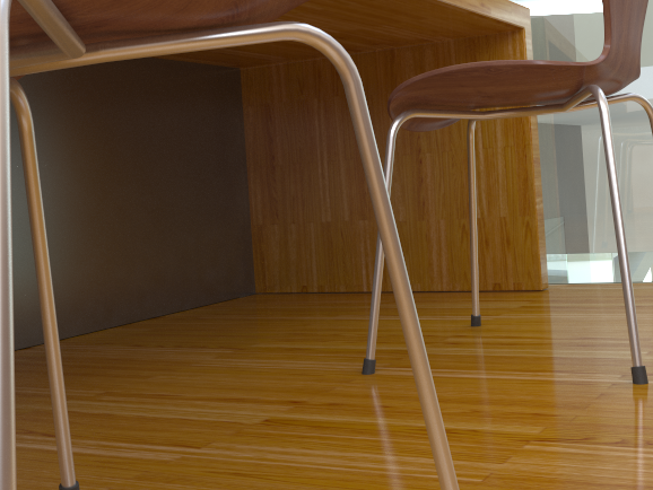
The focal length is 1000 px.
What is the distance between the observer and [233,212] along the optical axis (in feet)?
7.89

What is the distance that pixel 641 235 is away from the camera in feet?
7.03

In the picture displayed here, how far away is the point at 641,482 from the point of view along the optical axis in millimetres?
821

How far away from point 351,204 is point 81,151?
658 mm

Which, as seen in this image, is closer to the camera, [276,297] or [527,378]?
[527,378]

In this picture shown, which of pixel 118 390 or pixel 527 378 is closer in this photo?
pixel 527 378

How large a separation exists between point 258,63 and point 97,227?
0.63 meters

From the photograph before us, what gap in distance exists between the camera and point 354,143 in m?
2.31

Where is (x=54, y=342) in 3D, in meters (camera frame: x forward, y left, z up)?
(0.83, 0.22, -0.08)

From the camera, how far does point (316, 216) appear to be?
7.80ft

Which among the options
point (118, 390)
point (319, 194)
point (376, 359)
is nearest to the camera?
point (118, 390)

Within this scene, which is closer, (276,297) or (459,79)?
(459,79)

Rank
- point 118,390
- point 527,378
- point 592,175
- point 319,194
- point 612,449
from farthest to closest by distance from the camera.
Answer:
point 319,194, point 592,175, point 118,390, point 527,378, point 612,449

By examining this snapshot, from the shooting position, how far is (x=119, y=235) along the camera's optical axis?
2.05 meters

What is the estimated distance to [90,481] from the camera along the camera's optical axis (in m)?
0.94

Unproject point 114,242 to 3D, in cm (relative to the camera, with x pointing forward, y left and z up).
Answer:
(204, 43, 1)

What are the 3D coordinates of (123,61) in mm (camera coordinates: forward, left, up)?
(2073, 422, 382)

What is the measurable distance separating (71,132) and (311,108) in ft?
2.07

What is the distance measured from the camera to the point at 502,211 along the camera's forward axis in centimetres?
215

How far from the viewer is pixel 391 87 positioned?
225 cm

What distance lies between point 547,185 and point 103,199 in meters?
0.96

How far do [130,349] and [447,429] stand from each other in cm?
83

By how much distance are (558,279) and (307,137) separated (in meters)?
0.67
